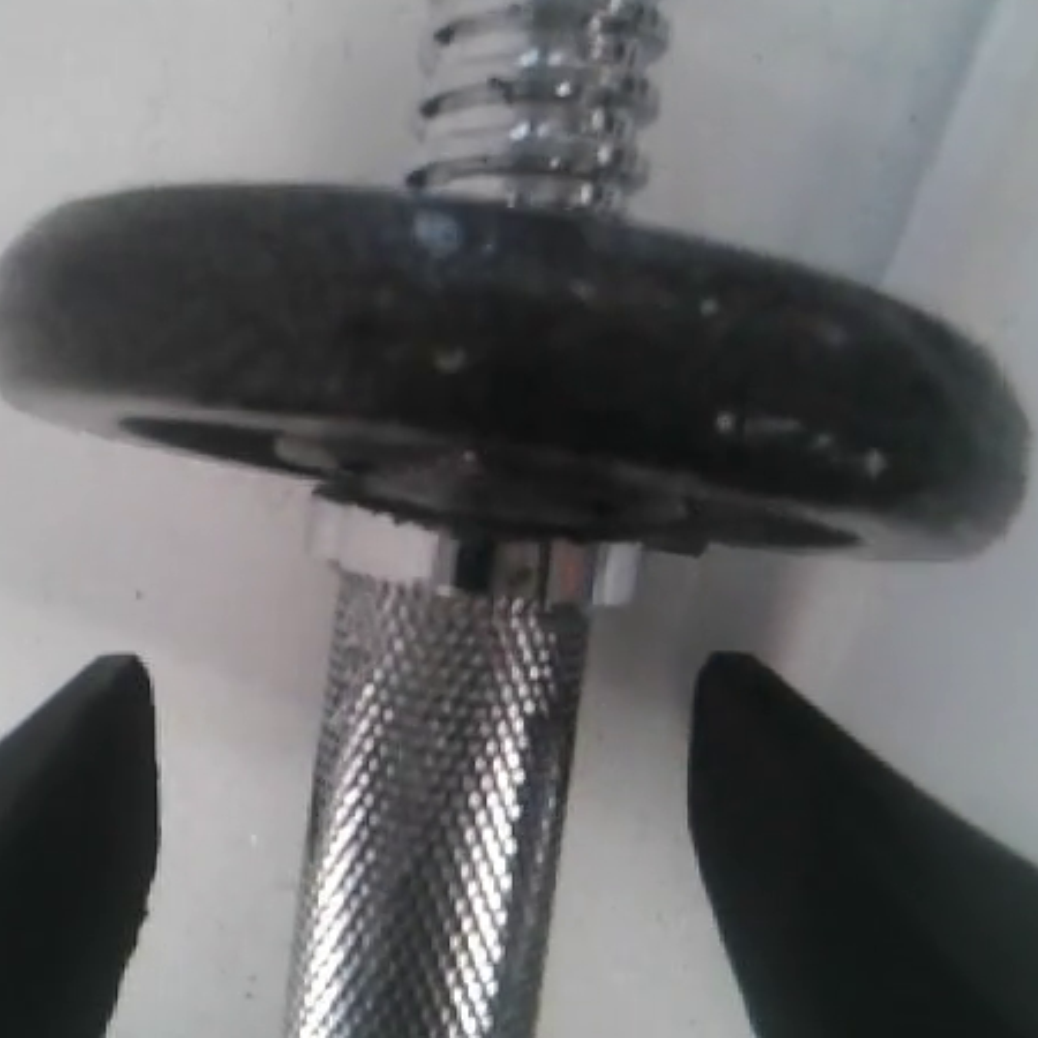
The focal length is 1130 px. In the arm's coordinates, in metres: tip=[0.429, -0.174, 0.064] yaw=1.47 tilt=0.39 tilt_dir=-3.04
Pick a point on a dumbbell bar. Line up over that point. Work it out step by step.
Dumbbell bar: at (437, 856)
Going straight down, the gripper lands at: (424, 735)
Gap right in the picture ≈ 0.003 m
Gap up in the picture ≈ -0.006 m
Picture right, in the arm's axes = (cos(yaw), sin(yaw)) = (cos(1.47), sin(1.47)) = (0.101, 0.995)
Picture up, in the arm's axes = (-sin(yaw), cos(yaw)) = (-0.995, 0.101)
Move = gap right × picture right + gap up × picture up = 0.003 × (0.101, 0.995) + (-0.006) × (-0.995, 0.101) = (0.006, 0.002) m
Goal = tip + move = (0.429, -0.174) + (0.006, 0.002) = (0.435, -0.172) m
Length of the move = √(0.006² + 0.002²) = 0.006 m
Lined up to begin with (within 0.02 m)? 0.006 < 0.02, so yes
